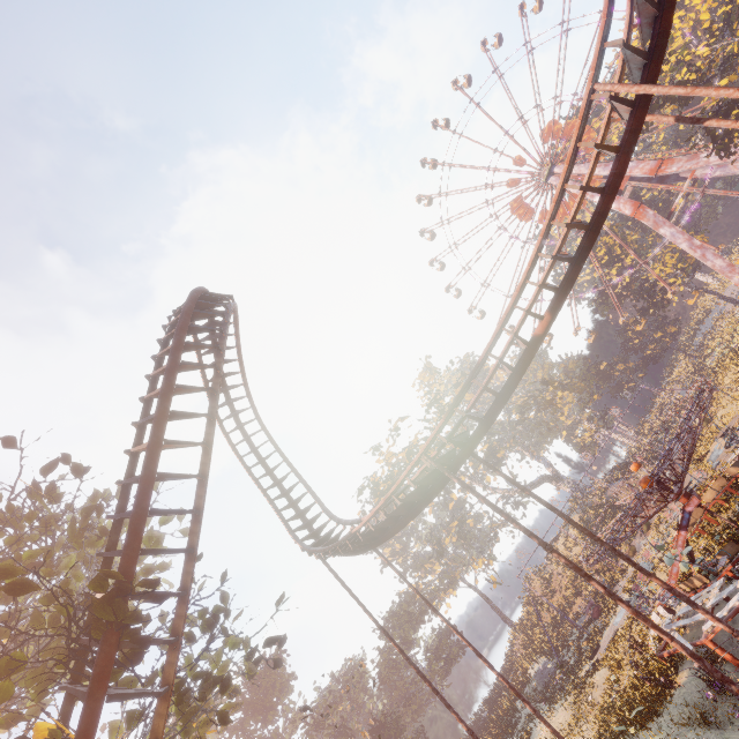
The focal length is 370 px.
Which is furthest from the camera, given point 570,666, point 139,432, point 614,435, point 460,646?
point 614,435

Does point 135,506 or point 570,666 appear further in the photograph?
point 570,666

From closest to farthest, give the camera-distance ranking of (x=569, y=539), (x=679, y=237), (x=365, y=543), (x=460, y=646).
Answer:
(x=365, y=543) < (x=679, y=237) < (x=569, y=539) < (x=460, y=646)

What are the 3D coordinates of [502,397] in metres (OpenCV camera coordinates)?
(4.04, 0.86, 11.18)

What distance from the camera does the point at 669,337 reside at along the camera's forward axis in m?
56.6

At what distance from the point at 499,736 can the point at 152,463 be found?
37.5 metres

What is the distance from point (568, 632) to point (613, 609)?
33.4ft

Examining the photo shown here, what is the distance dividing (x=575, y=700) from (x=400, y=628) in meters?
48.2

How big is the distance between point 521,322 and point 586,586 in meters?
38.4

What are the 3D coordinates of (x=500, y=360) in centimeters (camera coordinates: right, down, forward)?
(379, -25, 1068)

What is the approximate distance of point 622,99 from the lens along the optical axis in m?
8.35

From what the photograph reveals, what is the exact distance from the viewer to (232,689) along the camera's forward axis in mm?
14094

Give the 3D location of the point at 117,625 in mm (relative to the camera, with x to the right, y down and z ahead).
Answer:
(-5361, 5435, 7852)

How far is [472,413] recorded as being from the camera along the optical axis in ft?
37.0

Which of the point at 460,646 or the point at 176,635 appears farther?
the point at 460,646

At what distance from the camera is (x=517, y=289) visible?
10.4m

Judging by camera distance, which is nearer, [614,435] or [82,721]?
[82,721]

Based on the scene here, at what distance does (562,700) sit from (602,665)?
3.09 meters

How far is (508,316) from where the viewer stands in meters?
10.6

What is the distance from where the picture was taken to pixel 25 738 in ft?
21.6

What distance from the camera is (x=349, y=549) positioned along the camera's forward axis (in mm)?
15062

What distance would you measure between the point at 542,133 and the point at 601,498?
153ft

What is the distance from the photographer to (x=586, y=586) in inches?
1476
